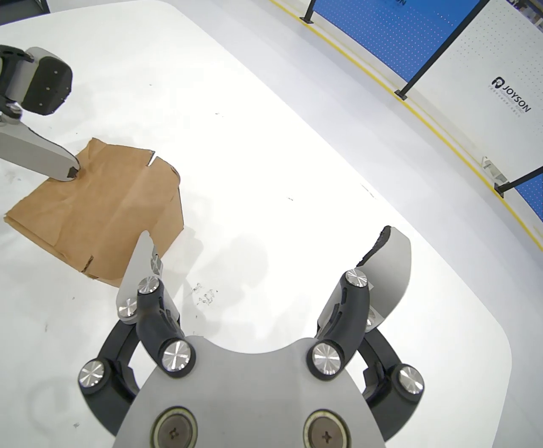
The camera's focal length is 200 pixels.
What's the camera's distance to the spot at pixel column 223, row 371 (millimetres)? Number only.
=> 56
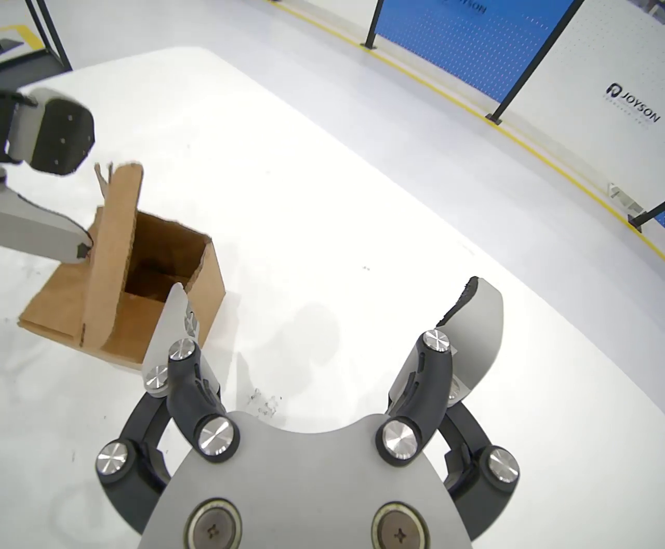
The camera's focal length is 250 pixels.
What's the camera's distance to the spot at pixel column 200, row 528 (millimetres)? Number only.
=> 45
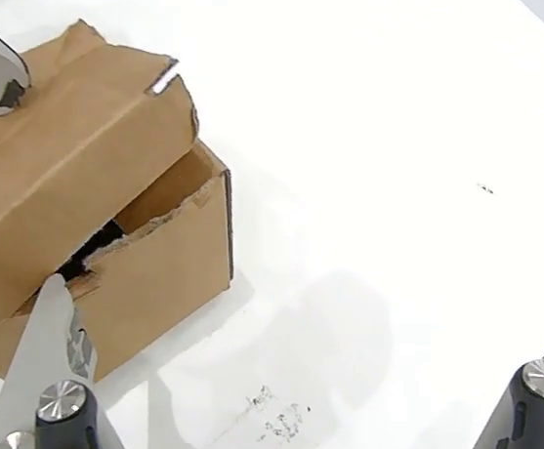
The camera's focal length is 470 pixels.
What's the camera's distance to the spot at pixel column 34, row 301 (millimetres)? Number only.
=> 127
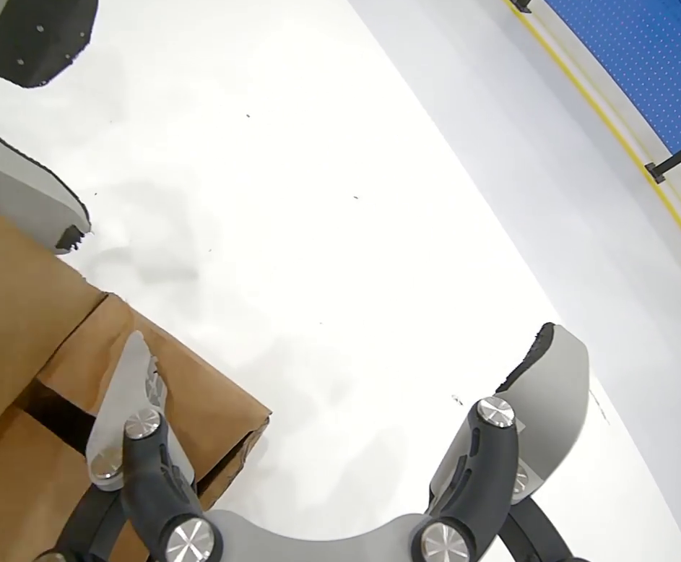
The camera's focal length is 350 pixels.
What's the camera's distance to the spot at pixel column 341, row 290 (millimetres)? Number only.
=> 251
